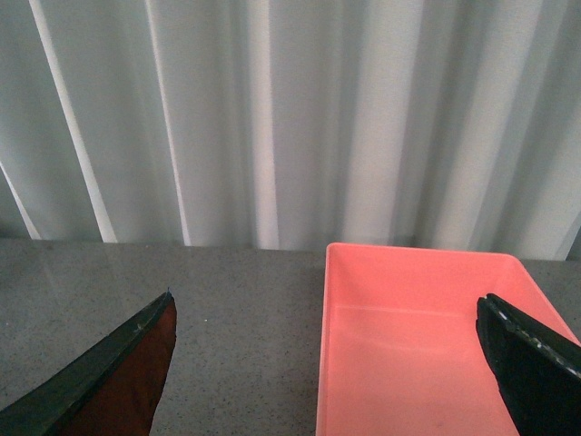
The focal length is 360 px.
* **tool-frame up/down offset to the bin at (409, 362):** Down: 12 inches.
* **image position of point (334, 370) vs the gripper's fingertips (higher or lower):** Lower.
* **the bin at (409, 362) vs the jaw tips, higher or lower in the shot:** Lower.
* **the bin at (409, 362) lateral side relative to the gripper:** Right.
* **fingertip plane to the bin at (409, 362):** 9 inches.
